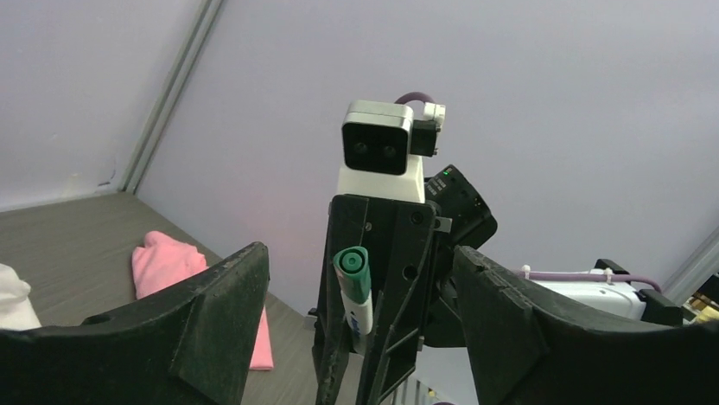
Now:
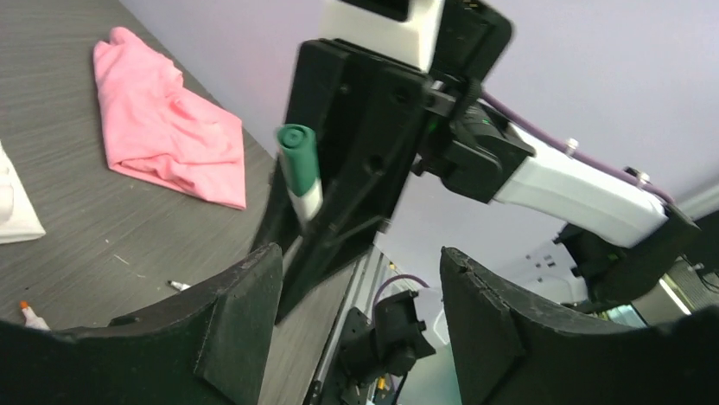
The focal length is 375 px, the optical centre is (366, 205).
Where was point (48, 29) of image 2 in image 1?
[98, 249]
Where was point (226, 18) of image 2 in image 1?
[237, 200]
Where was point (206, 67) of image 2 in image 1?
[224, 243]
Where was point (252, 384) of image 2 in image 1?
on the gripper
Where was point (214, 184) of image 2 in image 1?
hidden
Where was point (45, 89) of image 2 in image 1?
[95, 301]
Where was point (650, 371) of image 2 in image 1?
on the gripper
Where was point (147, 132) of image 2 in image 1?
hidden
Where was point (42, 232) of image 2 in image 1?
out of view
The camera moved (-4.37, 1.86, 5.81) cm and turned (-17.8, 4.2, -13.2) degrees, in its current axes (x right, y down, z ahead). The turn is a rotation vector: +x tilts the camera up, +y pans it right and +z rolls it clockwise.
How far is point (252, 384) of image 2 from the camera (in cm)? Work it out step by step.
In image 1: it moves with the camera, so can't triangulate
Estimated depth ≈ 10.8 cm
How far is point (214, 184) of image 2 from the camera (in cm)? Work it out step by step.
In image 1: hidden, so can't triangulate
Estimated depth ≈ 54.4 cm
